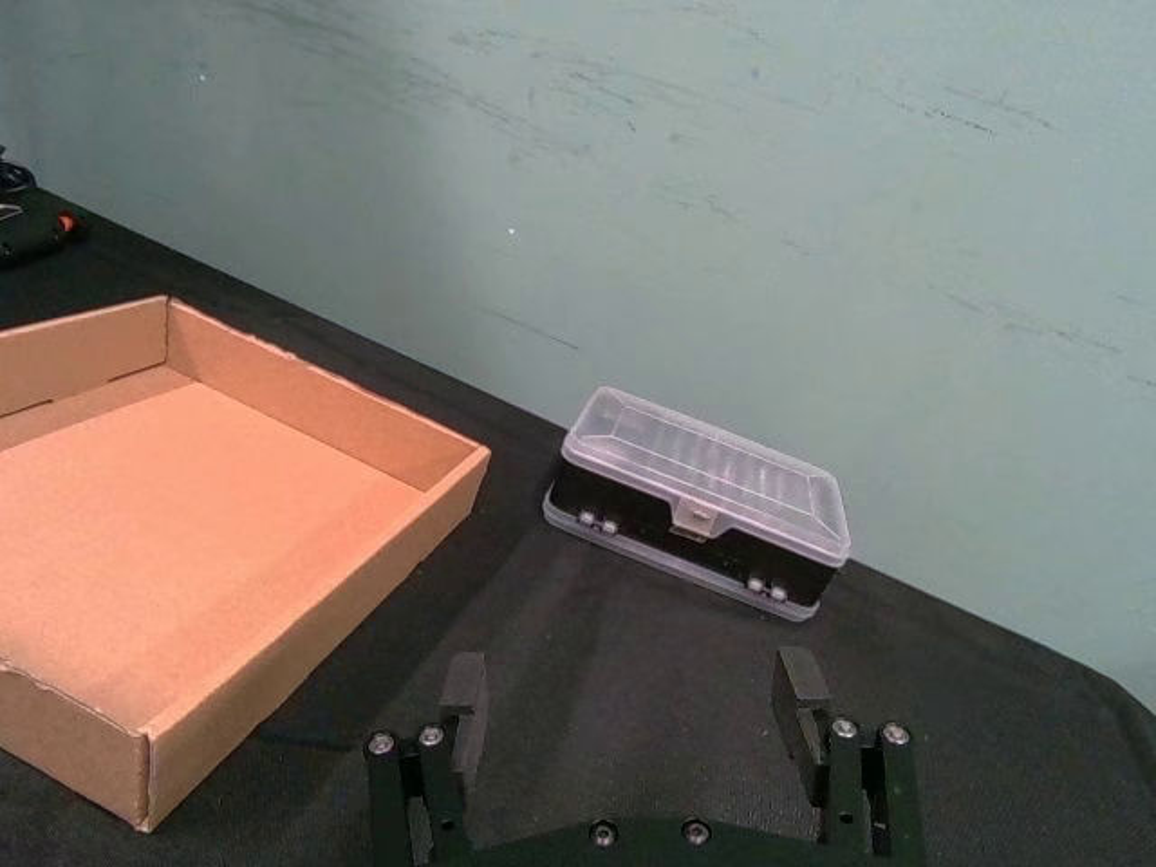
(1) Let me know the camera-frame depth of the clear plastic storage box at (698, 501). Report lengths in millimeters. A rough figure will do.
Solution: 356mm
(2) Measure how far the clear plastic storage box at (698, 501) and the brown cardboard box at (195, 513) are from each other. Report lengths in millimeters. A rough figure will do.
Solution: 230mm
